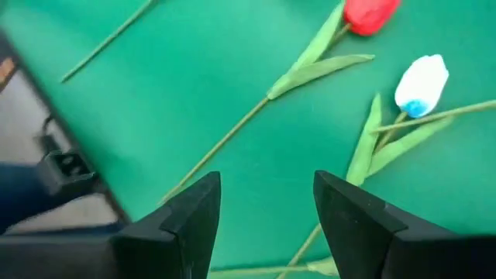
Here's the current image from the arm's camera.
Prompt: So how far away from us is the red tulip seen at (370, 14) in this picture in cm? Round it.
Response: 22

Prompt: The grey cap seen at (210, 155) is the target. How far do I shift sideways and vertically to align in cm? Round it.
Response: not found

Prompt: Can you see the white tulip? Return a boolean.
Response: true

